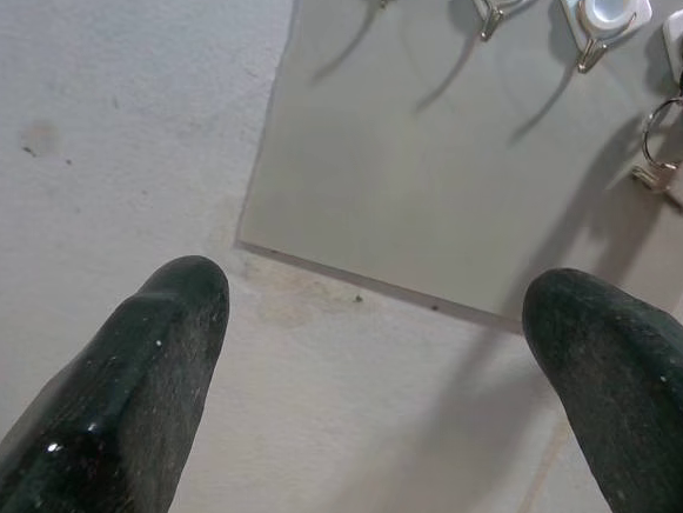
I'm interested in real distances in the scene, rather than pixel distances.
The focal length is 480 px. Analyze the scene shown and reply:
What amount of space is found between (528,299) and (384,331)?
9.40 inches

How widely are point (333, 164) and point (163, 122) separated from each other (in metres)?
0.111

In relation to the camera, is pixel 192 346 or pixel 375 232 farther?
pixel 375 232

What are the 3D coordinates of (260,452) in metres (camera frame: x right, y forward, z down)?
(-0.062, 0.375, 0.151)

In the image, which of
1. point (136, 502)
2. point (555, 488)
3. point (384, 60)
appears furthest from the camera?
point (555, 488)

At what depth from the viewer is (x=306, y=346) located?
344mm

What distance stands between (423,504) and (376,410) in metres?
0.093

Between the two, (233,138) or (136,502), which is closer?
(136,502)

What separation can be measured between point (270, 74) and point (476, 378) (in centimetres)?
24.8

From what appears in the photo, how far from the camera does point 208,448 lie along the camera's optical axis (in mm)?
376

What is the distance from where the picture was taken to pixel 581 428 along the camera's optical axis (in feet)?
0.277

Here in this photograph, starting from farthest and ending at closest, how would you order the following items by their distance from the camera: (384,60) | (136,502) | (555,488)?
1. (555,488)
2. (384,60)
3. (136,502)

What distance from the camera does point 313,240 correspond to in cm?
31.9

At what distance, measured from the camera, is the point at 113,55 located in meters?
0.293

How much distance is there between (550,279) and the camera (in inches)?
3.74

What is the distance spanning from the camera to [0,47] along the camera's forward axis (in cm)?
29.6

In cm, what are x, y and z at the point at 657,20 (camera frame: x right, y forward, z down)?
(18.2, 27.0, -13.6)

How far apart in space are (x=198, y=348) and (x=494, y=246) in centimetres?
26.3

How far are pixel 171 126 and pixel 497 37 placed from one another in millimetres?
207

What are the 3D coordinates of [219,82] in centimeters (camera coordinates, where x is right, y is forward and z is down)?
(-7.5, 29.4, -10.7)

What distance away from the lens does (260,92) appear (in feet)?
0.963

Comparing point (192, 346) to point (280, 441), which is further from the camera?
point (280, 441)

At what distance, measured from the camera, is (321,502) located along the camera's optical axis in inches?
15.20
